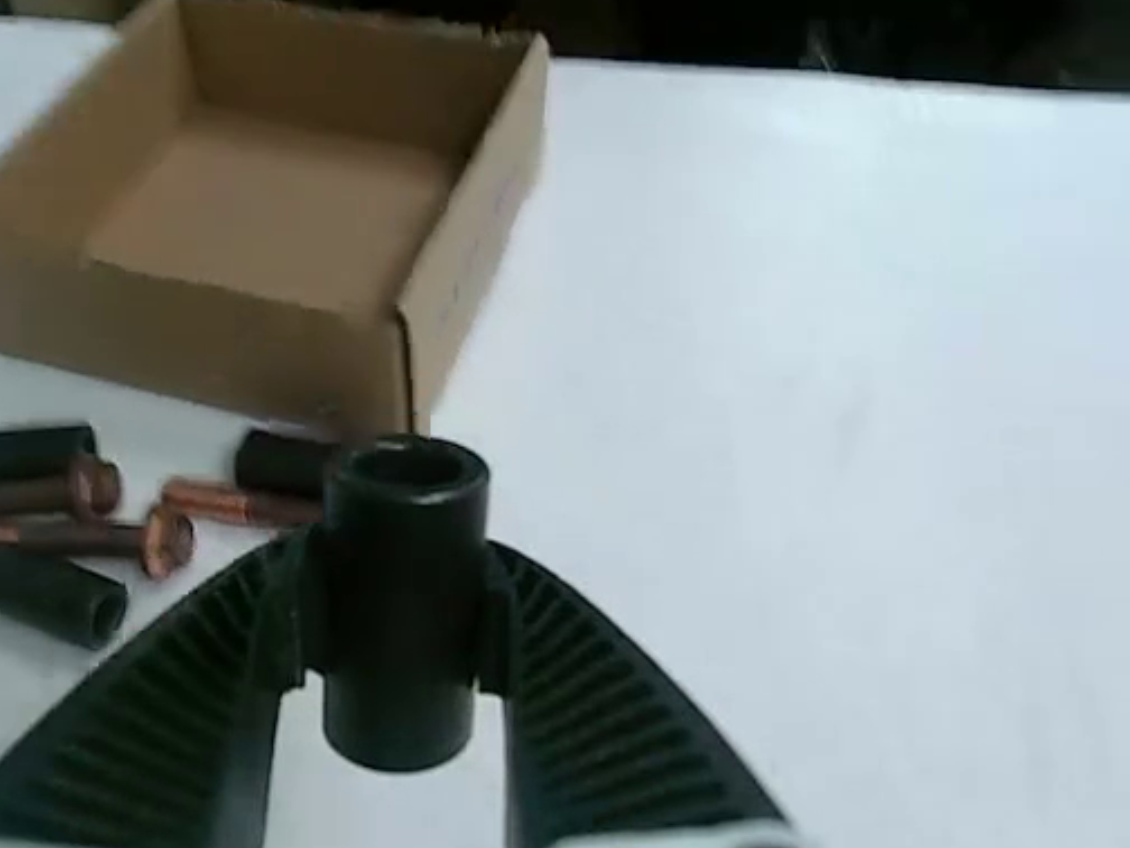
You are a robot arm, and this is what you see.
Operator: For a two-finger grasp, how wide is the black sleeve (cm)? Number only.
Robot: 2.1
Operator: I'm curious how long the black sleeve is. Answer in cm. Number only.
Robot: 4.6
